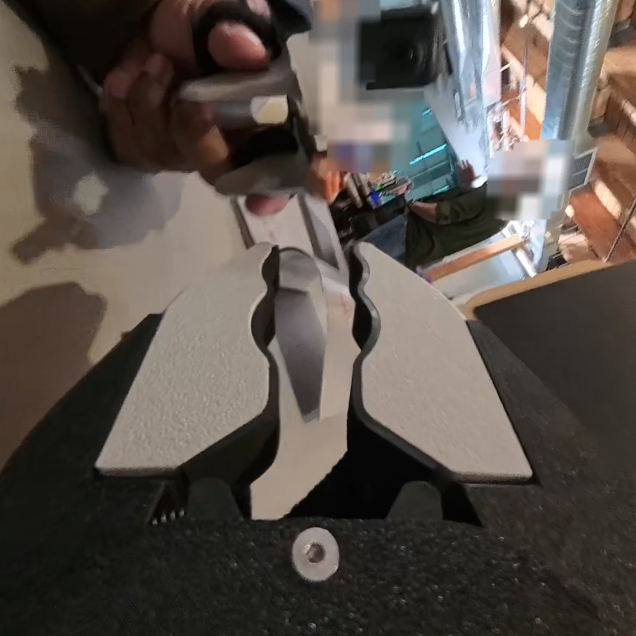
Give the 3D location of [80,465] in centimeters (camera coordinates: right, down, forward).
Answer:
(-3.7, 2.2, 6.6)

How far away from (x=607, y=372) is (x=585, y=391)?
0.127ft

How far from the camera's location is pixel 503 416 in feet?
0.247

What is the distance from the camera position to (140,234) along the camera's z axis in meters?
0.219

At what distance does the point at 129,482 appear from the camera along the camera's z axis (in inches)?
2.53

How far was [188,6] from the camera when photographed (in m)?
0.177

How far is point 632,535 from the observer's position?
0.061 m

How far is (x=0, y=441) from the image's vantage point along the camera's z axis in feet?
0.409

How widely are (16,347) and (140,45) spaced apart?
166 mm

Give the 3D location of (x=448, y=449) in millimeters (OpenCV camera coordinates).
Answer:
(22, 21, 70)

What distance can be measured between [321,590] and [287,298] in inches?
13.80

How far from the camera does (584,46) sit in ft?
9.119

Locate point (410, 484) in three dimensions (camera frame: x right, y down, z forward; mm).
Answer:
(14, 25, 65)

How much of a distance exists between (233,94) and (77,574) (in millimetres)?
147

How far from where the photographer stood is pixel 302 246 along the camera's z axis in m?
0.516

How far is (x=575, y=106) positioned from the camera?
10.892 ft
